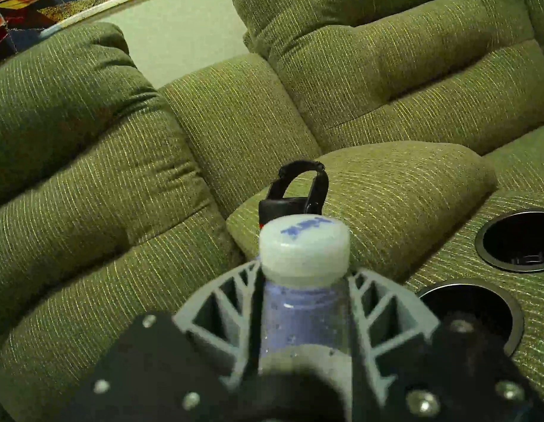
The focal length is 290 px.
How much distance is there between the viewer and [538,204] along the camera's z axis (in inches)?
11.07

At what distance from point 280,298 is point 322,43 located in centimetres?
66.2

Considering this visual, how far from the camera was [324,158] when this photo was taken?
1.847 feet

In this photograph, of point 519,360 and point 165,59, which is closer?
point 519,360

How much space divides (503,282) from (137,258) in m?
0.529

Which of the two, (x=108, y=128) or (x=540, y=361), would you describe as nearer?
(x=540, y=361)

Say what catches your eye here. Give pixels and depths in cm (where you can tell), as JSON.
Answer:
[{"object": "black loop cap", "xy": [299, 189], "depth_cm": 43.7}, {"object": "clear plastic bottle", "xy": [304, 324]}]

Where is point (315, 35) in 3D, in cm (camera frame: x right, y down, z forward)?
(9.4, -40.1, 61.3)

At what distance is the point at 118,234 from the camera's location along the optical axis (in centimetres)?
51.7

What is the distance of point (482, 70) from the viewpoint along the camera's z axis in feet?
1.872

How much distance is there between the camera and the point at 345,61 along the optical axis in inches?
23.67

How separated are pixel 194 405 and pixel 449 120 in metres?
0.713

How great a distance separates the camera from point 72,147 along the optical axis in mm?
512

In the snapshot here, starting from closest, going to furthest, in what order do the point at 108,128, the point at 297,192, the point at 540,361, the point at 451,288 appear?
the point at 540,361
the point at 451,288
the point at 297,192
the point at 108,128

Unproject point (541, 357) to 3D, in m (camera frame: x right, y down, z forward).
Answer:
(0.185, 0.106, 0.156)

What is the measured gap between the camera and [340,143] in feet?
2.157

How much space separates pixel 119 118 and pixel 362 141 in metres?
0.504

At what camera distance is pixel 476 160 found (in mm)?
335
